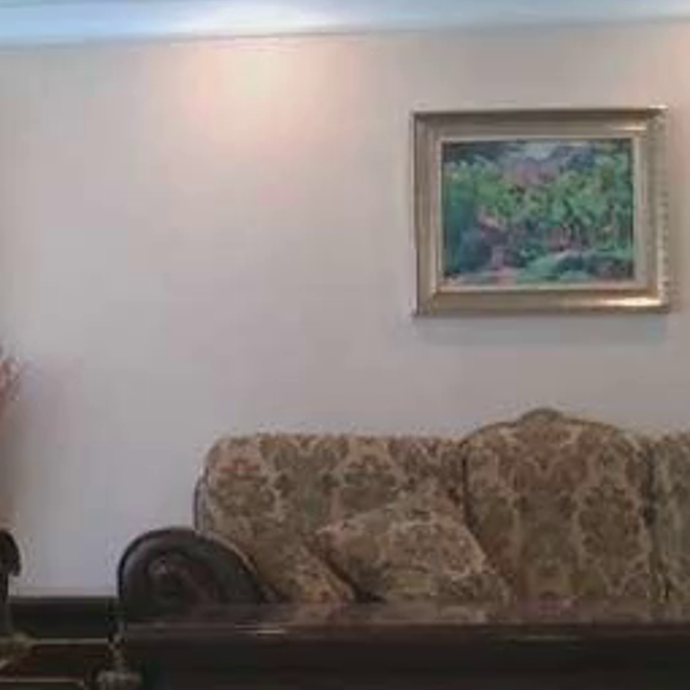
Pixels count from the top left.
Q1. teleop here, will the framed painting fit between the pads at 100 centimeters open?
A1. yep

Q2. Find the distance between the framed painting and the camera. (Unit: cm) Just the number.
A2. 333

